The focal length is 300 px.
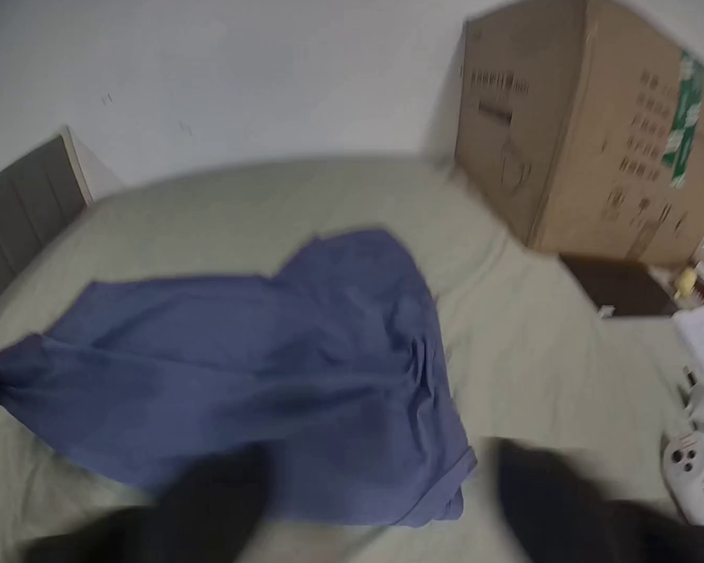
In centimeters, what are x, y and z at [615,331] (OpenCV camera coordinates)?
(38.5, 6.2, 32.2)

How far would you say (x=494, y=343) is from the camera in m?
0.322

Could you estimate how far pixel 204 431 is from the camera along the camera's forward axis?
234 mm

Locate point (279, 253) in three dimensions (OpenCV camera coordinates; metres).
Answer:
(-0.119, -0.048, 0.484)

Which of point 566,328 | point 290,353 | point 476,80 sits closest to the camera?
point 290,353

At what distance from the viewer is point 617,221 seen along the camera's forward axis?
0.406 meters

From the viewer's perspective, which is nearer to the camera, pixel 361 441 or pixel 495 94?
pixel 361 441

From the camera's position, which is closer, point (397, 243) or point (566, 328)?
point (566, 328)

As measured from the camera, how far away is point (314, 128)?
3.001 ft

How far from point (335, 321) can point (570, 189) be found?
0.426 m

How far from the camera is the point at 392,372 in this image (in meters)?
0.279

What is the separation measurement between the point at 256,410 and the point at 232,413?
2.5 cm

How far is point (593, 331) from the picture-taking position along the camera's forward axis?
32.5 centimetres

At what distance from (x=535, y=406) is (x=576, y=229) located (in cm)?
35.8

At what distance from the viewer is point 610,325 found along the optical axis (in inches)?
12.99

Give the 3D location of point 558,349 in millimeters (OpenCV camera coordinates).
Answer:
(257, 79, 307)

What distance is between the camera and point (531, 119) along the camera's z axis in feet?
1.428

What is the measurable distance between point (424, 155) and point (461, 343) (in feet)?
2.654

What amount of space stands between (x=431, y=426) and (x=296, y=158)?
0.925m

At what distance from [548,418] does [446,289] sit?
0.215 m

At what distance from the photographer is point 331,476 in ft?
0.650

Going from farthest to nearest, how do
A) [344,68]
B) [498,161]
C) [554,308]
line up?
[344,68] → [498,161] → [554,308]

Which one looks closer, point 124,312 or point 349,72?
point 124,312
